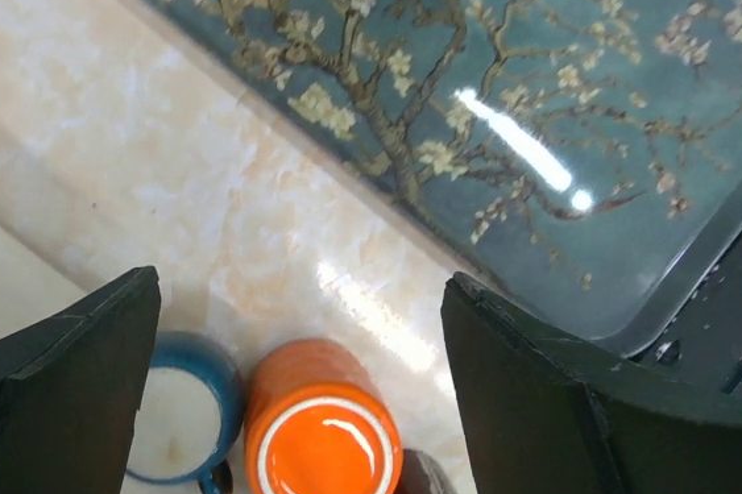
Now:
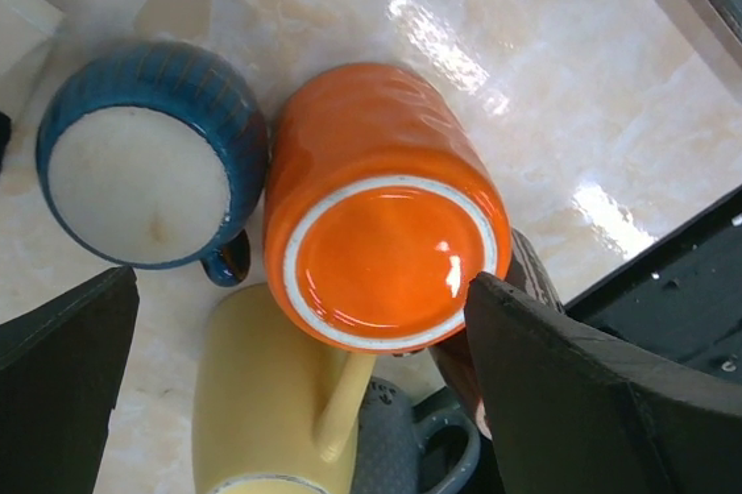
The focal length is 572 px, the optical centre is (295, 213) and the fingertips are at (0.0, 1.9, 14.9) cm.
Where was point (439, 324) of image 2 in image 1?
out of view
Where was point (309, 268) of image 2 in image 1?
[273, 466]
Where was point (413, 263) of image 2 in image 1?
[340, 458]
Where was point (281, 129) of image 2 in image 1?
[253, 383]
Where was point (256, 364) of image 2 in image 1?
out of view
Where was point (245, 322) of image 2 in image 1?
out of view
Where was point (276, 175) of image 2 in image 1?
[250, 412]
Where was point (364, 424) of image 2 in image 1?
out of view
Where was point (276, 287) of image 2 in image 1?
[253, 484]
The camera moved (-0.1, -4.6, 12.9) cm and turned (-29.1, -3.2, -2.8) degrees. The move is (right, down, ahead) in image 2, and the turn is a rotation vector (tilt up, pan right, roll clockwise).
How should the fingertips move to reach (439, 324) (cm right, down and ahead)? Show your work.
Match in image 1: out of view, so can't triangulate
Depth ≈ 19.8 cm
Right of the camera = (x − centre x) × depth ÷ focal length = (439 − 295) × 19.8 ÷ 572 = 5.0 cm
Down from the camera = (y − centre y) × depth ÷ focal length = (324 − 213) × 19.8 ÷ 572 = 3.8 cm
From the fingertips = (right, down, depth) − fingertips = (5.0, 3.8, 19.8) − (0.0, 1.9, 14.9) = (5.0, 1.9, 4.9) cm
Between the fingers? no
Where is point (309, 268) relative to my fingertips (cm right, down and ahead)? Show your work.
Match in image 1: (273, 466)
Lens distortion: small
With the camera's turn undone = (273, 466) rotated by (29.1, 3.2, 2.8) degrees = (302, 160)
Disparity in y = 160 − 268 = -108 px
Pixels from centre = 160 − 213 = -53 px
Depth = (focal length × move down − pixels from centre × move ahead) ÷ disparity = (572 × (-4.6) − (-53) × 12.9) ÷ (-108) = (-2631.2 − (-683.7)) ÷ (-108) = -1947.5 ÷ (-108) = 18.0 cm
Right of the camera = (x − centre x) × depth ÷ focal length = (309 − 295) × 18.0 ÷ 572 = 0.4 cm
Down from the camera = (y − centre y) × depth ÷ focal length = (268 − 213) × 18.0 ÷ 572 = 1.7 cm
From the fingertips = (right, down, depth) − fingertips = (0.4, 1.7, 18.0) − (0.0, 1.9, 14.9) = (0.4, -0.2, 3.1) cm
Between the fingers? no
